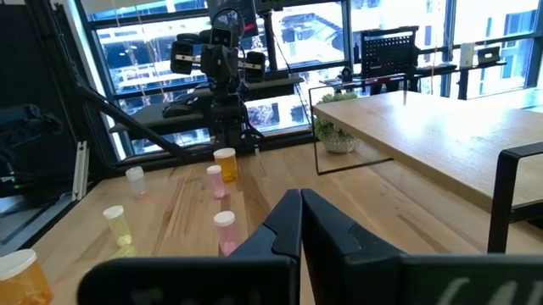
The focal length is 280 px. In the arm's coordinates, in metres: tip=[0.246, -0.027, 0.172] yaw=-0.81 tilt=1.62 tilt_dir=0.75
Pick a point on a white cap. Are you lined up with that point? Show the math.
White cap: pixel (18, 261)
Where the gripper would land if lowered straight down: below the image
Gap right in the image ≈ -0.323 m
Gap up in the image ≈ 0.158 m
Image right, in the arm's axes = (cos(yaw), sin(yaw)) = (cos(-0.81), sin(-0.81)) = (0.689, -0.724)
Image up, in the arm's axes = (-sin(yaw), cos(yaw)) = (0.724, 0.689)
Move = gap right * image right + gap up * image up = -0.323 * (0.689, -0.724) + 0.158 * (0.724, 0.689) = (-0.108, 0.343) m
Target = tip + move = (0.246, -0.027) + (-0.108, 0.343) = (0.138, 0.316) m
Length of the move = sqrt((-0.108)^2 + 0.343^2) = 0.360 m
Lined up (within 0.02 m)? 0.360 >= 0.02, so no
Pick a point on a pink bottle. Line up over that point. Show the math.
Pink bottle: pixel (214, 169)
Where the gripper would land if lowered straight down: below the image
Gap right in the image ≈ -0.146 m
Gap up in the image ≈ 0.386 m
Image right, in the arm's axes = (cos(yaw), sin(yaw)) = (cos(-0.81), sin(-0.81)) = (0.689, -0.724)
Image up, in the arm's axes = (-sin(yaw), cos(yaw)) = (0.724, 0.689)
Move = gap right * image right + gap up * image up = -0.146 * (0.689, -0.724) + 0.386 * (0.724, 0.689) = (0.179, 0.372) m
Target = tip + move = (0.246, -0.027) + (0.179, 0.372) = (0.425, 0.345) m
Length of the move = sqrt(0.179^2 + 0.372^2) = 0.413 m
Lined up before moving (within 0.02 m)? 0.413 >= 0.02, so no
